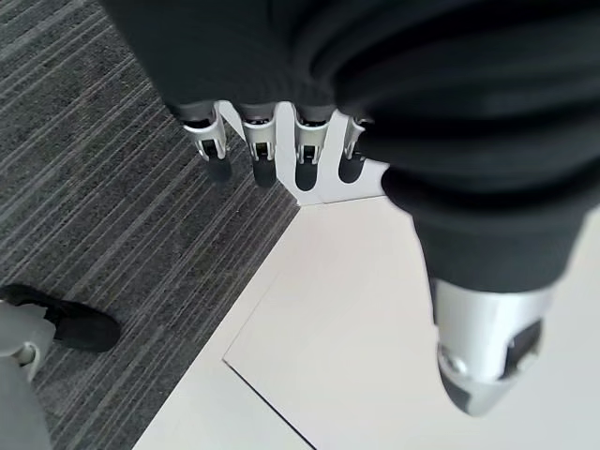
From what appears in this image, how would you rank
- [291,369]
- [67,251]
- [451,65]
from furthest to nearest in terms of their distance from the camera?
1. [67,251]
2. [291,369]
3. [451,65]

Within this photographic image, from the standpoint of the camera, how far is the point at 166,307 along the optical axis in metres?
0.61

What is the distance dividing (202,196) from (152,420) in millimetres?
476

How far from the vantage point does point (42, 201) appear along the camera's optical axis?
49.1 cm

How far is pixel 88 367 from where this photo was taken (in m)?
0.54

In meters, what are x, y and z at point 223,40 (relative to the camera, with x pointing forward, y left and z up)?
(0.062, 0.018, 0.043)

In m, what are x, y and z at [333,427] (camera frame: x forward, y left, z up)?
(0.342, -0.030, -0.213)

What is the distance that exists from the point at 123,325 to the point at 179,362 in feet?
0.47

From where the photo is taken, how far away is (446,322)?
70 millimetres

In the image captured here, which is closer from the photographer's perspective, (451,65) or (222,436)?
(451,65)

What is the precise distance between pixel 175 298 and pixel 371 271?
0.42 metres

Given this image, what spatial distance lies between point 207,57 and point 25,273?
0.61 m

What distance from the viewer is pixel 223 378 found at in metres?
0.54

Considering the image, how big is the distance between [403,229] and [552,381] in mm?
279

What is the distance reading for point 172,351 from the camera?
2.049 feet

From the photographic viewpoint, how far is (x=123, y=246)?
1.848 ft

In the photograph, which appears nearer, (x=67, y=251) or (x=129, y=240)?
(x=67, y=251)

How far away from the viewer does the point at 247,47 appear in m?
0.06

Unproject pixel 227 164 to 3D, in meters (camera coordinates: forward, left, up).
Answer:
(0.163, 0.045, 0.044)

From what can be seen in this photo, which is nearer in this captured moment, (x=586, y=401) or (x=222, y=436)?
(x=586, y=401)

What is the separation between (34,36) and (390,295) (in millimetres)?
704

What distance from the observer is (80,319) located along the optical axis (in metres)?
0.51

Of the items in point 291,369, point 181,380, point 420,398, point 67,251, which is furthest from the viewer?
point 181,380
